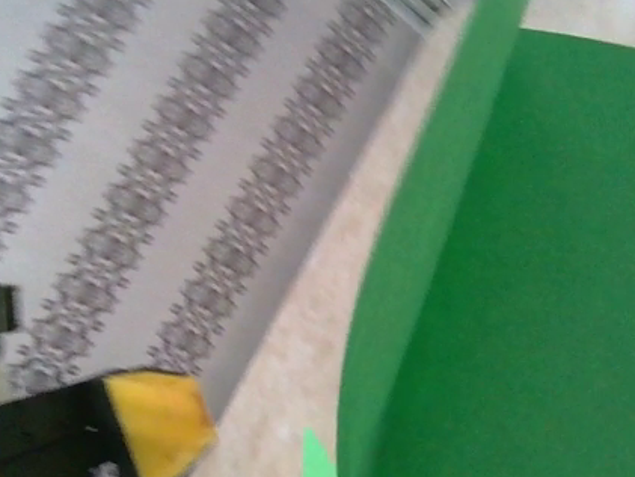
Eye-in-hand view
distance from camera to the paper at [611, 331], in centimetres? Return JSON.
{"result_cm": 14.7}
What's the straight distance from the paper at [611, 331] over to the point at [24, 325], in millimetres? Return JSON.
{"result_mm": 674}
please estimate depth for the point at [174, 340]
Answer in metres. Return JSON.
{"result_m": 0.740}
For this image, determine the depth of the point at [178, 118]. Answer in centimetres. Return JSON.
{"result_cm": 73.4}
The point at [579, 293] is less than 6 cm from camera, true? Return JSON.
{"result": false}
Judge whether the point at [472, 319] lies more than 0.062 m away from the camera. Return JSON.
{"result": true}
